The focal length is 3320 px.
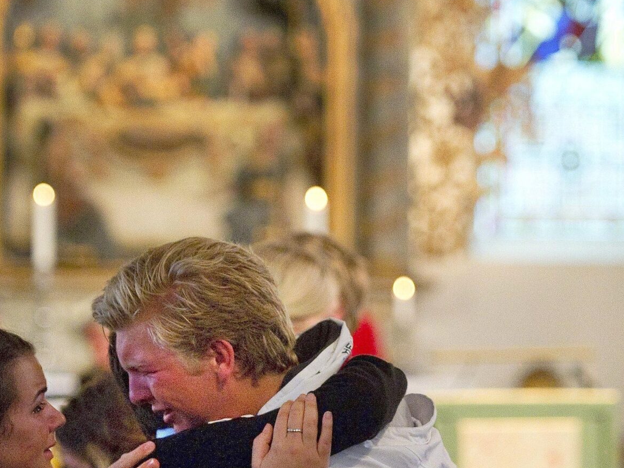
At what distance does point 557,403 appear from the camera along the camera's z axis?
15901 mm

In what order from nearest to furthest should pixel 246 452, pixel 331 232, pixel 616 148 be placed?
pixel 246 452 < pixel 331 232 < pixel 616 148

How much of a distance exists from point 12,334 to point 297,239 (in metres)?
1.89

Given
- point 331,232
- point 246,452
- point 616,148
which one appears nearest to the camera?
point 246,452

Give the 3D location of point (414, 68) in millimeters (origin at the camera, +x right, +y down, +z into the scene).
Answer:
(691, -1112, 22380)

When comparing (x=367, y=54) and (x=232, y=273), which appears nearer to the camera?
(x=232, y=273)

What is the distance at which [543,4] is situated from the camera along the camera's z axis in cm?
2415

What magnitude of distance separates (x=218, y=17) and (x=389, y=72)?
3.87 ft

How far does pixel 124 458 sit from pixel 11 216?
1633 centimetres

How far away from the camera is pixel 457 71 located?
2193 cm

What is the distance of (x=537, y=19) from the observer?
79.5 feet

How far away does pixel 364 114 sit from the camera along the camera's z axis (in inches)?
834

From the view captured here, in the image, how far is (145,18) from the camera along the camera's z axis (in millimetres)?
21185

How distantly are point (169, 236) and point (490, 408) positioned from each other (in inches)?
229

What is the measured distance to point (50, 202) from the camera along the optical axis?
51.7ft

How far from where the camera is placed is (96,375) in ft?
19.6

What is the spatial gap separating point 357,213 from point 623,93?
14.9 ft

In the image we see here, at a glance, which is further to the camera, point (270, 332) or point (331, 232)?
point (331, 232)

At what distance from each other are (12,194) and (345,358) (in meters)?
16.2

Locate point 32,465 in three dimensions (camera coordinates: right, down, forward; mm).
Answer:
(-379, 315, 4513)

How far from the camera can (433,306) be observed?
23.3 meters

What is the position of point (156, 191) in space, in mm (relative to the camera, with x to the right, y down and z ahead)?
(-983, -267, 21076)
